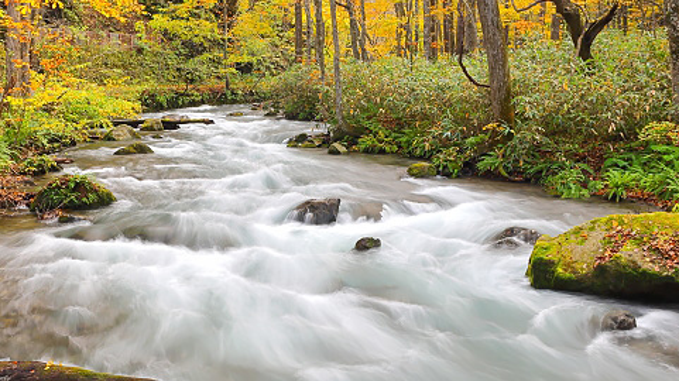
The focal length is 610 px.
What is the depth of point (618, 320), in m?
6.266
